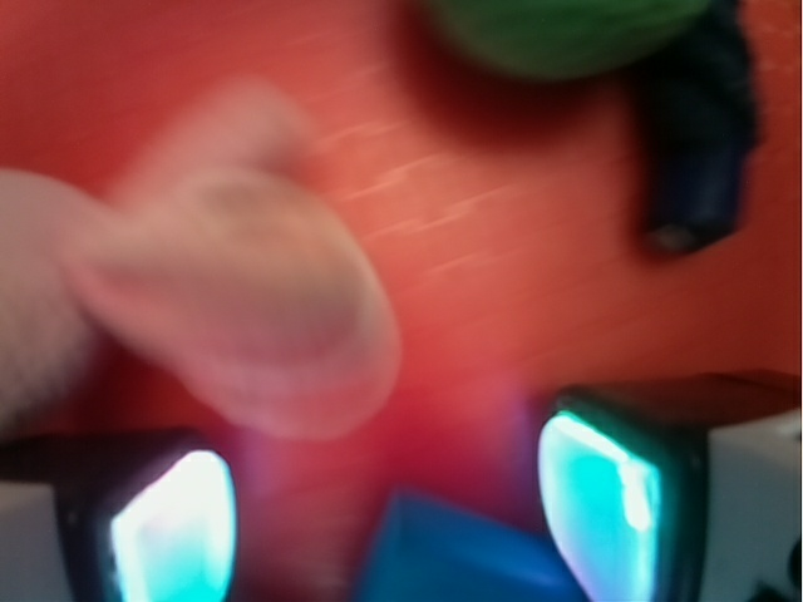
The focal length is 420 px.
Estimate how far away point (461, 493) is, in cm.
6.9
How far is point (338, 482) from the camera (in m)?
0.068
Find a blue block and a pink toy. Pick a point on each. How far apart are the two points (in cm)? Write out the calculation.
Blue block: at (439, 557), depth ~ 6.9 cm
Pink toy: at (240, 302), depth ~ 6.6 cm
Gap across the image ~ 5.5 cm
Depth gap = 6.9 - 6.6 = 0.3 cm
Total distance = sqrt(gap across the image**2 + depth gap**2) = sqrt(5.5**2 + 0.3**2) = 5.5 cm
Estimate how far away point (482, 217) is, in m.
0.067
